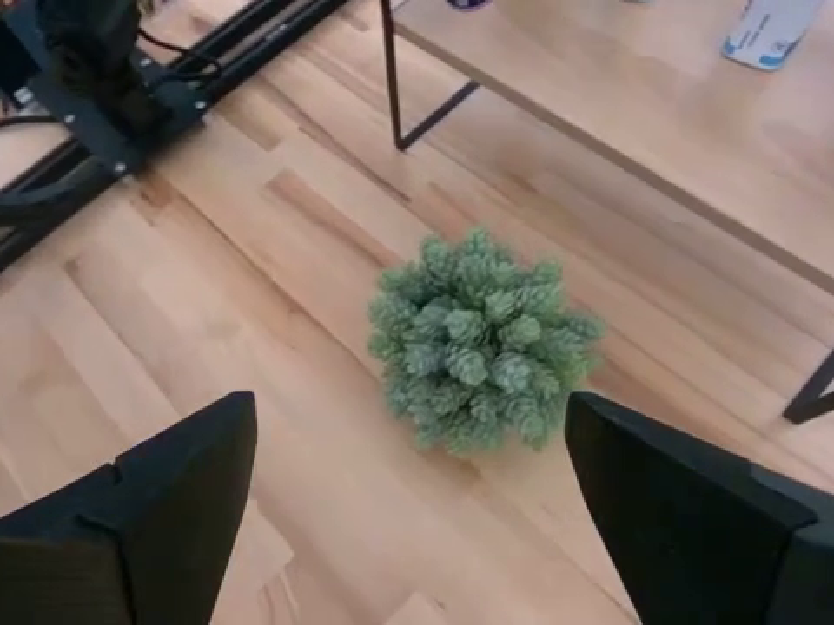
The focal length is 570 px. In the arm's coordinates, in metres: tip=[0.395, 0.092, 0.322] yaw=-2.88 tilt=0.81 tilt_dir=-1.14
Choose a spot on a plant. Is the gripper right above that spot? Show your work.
Plant: pixel (482, 344)
Going straight down, the gripper lands at: (459, 536)
Gap right in the picture ≈ 0.024 m
Gap up in the picture ≈ 0.100 m
Picture right, in the arm's axes = (cos(yaw), sin(yaw)) = (cos(-2.88), sin(-2.88)) = (-0.966, -0.259)
Picture up, in the arm's axes = (-sin(yaw), cos(yaw)) = (0.259, -0.966)
Move = gap right · picture right + gap up · picture up = 0.024 · (-0.966, -0.259) + 0.100 · (0.259, -0.966) = (0.003, -0.103) m
Target = tip + move = (0.395, 0.092) + (0.003, -0.103) = (0.398, -0.011) m
Length of the move = √(0.003² + (-0.103)²) = 0.103 m
Lined up (within 0.02 m)? 0.103 ≥ 0.02, so no
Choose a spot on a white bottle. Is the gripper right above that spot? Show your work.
White bottle: pixel (775, 42)
Going straight down, the gripper lands at: (459, 536)
Gap right in the picture ≈ 0.218 m
Gap up in the picture ≈ 0.272 m
Picture right, in the arm's axes = (cos(yaw), sin(yaw)) = (cos(-2.88), sin(-2.88)) = (-0.966, -0.259)
Picture up, in the arm's axes = (-sin(yaw), cos(yaw)) = (0.259, -0.966)
Move = gap right · picture right + gap up · picture up = 0.218 · (-0.966, -0.259) + 0.272 · (0.259, -0.966) = (-0.140, -0.319) m
Target = tip + move = (0.395, 0.092) + (-0.140, -0.319) = (0.255, -0.227) m
Length of the move = √((-0.140)² + (-0.319)²) = 0.348 m
Lined up (within 0.02 m)? 0.348 ≥ 0.02, so no
